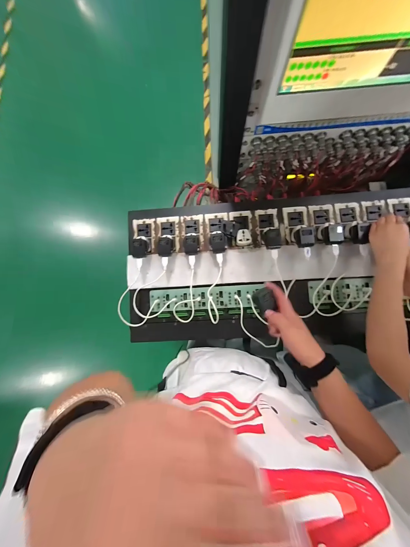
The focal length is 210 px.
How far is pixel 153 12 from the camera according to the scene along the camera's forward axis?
1.097m

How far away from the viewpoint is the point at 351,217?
0.573 metres

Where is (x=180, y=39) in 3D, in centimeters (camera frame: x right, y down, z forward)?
(-13.3, -128.7, 115.9)

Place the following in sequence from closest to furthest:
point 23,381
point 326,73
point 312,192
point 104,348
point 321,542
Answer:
1. point 321,542
2. point 326,73
3. point 312,192
4. point 23,381
5. point 104,348

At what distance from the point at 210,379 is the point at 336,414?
19.9 centimetres

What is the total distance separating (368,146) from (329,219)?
0.227 meters

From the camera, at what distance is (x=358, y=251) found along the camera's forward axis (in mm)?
533

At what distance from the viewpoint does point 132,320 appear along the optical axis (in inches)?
23.41

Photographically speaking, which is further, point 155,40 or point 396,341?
point 155,40

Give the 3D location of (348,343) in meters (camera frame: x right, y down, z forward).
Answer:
(0.519, 0.252, 0.763)

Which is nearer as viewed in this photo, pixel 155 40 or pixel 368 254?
pixel 368 254

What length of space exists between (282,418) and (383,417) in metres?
0.476

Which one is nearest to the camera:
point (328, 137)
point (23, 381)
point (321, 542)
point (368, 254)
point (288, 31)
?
point (321, 542)

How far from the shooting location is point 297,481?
176mm

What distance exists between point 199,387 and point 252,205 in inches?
19.87

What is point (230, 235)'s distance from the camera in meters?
0.575

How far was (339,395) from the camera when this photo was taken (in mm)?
331

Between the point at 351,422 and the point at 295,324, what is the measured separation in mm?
156

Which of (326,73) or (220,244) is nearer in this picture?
(326,73)

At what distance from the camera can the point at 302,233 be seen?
1.726ft

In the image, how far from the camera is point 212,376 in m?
0.337

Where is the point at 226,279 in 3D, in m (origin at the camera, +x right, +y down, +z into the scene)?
(0.059, 0.017, 0.577)

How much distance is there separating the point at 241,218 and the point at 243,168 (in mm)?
191
